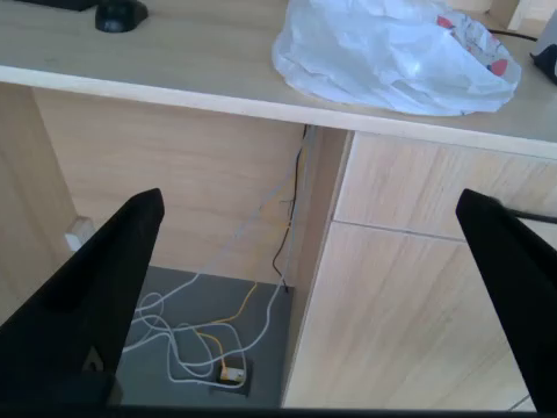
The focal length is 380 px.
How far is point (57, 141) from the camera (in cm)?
102.9
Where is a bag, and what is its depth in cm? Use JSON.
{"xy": [390, 52], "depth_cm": 31.9}
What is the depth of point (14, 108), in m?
0.887
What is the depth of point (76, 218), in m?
1.192
